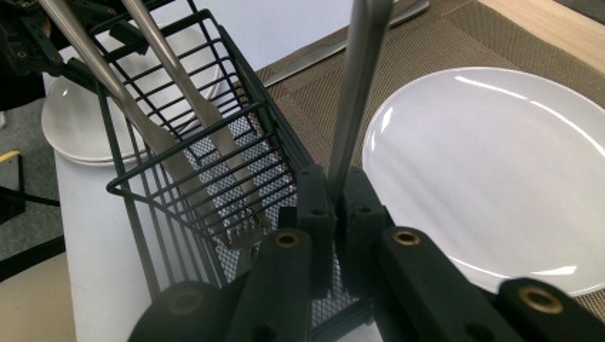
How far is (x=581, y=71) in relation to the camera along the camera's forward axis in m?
0.290

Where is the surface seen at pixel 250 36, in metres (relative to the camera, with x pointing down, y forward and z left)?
(-0.169, 0.389, 0.064)

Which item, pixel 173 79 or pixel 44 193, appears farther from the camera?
pixel 44 193

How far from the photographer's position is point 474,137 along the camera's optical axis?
26.6cm

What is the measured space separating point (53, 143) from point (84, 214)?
86 mm

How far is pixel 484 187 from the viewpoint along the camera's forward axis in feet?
0.799

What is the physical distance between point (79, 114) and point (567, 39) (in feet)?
1.791

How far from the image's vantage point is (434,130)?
0.900ft

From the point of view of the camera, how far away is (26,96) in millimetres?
1181

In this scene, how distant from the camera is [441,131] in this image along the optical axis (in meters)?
0.273

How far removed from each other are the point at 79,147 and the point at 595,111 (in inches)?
18.56

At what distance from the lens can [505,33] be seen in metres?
0.329

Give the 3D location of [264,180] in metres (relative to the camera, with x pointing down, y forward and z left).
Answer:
(0.009, 0.276, 0.033)

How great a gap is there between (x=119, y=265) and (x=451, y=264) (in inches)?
10.99

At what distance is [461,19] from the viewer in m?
0.349

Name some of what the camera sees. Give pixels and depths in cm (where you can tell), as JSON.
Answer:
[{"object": "thin metal utensil handle", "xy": [356, 93]}, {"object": "white plate", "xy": [501, 171], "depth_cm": 24.8}, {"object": "brown mat", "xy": [430, 59], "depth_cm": 32.6}]

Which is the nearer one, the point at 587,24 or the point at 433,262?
the point at 433,262

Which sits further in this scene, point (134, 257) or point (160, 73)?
point (160, 73)
